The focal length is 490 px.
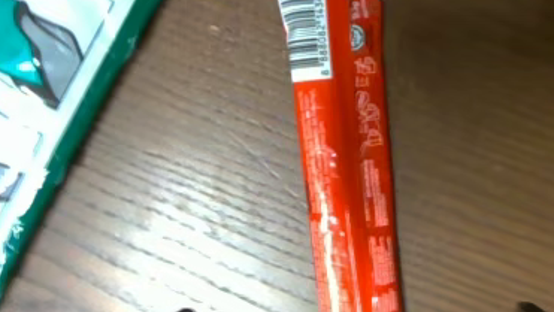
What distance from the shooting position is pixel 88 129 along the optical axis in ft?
0.579

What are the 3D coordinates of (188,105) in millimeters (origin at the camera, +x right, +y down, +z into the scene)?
(-29, -17, 170)

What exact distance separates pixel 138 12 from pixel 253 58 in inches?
1.46

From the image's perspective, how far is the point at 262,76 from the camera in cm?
16.6

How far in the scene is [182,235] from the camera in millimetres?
179

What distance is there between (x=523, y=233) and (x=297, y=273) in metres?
0.082

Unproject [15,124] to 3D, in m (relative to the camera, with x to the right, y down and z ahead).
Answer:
(-0.080, -0.010, 0.164)

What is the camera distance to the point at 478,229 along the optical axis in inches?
6.39

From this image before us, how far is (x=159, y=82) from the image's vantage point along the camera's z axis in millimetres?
171

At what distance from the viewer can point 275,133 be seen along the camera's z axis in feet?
0.551

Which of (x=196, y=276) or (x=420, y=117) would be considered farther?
(x=196, y=276)

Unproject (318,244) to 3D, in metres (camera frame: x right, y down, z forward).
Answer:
(0.015, 0.031, 0.169)

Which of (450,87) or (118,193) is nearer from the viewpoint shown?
(450,87)

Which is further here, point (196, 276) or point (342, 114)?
point (196, 276)

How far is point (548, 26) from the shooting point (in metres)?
0.149

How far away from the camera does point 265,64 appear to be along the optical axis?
6.49 inches

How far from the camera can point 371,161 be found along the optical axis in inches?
6.38

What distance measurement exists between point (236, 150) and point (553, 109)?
0.357 ft

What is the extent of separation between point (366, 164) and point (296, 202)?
2.8 centimetres

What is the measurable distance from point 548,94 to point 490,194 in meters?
0.039

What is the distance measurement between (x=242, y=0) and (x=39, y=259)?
0.118 meters
